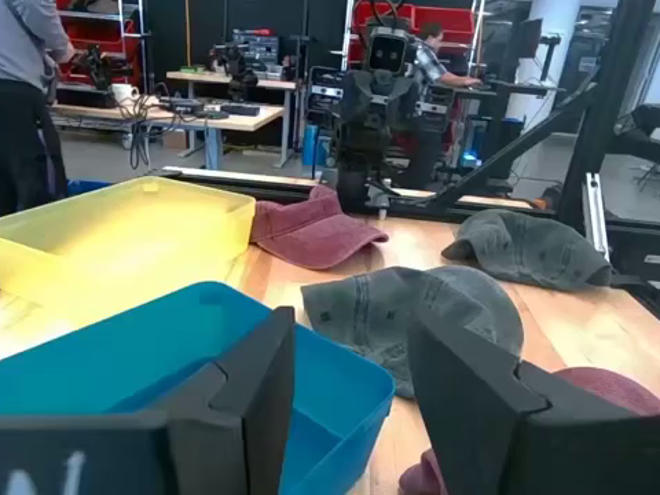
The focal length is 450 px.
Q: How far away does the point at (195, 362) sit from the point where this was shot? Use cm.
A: 37.3
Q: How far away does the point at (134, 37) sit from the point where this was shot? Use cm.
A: 453.6
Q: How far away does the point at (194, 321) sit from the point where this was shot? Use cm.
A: 36.6
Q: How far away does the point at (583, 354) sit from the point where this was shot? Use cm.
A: 44.6
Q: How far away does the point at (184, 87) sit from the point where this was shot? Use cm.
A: 456.1
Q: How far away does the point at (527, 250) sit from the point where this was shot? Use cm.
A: 61.1
